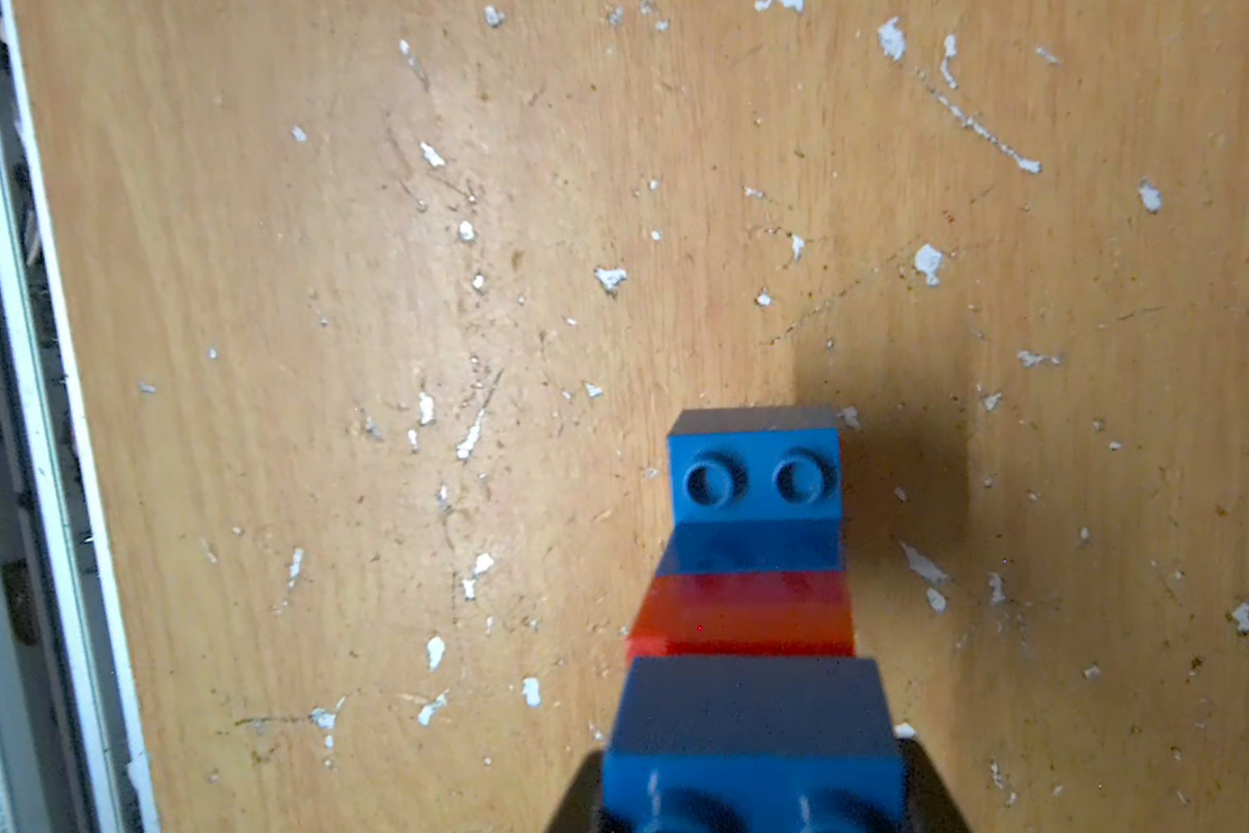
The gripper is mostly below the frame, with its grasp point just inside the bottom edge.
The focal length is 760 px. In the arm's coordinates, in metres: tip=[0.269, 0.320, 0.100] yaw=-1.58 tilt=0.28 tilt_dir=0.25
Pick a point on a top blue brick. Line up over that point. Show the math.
Top blue brick: at (754, 460)
Where the gripper would land: (732, 789)
Offset right in the picture ~ 0.000 m
Offset up in the picture ~ 0.027 m
Picture right, in the arm's axes = (cos(yaw), sin(yaw)) = (cos(-1.58), sin(-1.58)) = (-0.009, -1.000)
Picture up, in the arm's axes = (-sin(yaw), cos(yaw)) = (1.000, -0.009)
Move = offset right * picture right + offset up * picture up = 0.000 * (-0.009, -1.000) + 0.027 * (1.000, -0.009) = (0.027, 0.000) m
Target = tip + move = (0.269, 0.320) + (0.027, 0.000) = (0.296, 0.320) m
Distance to move = sqrt(0.027**2 + 0.000**2) = 0.027 m
Lined up to begin with (within 0.02 m)? 0.027 >= 0.02, so no
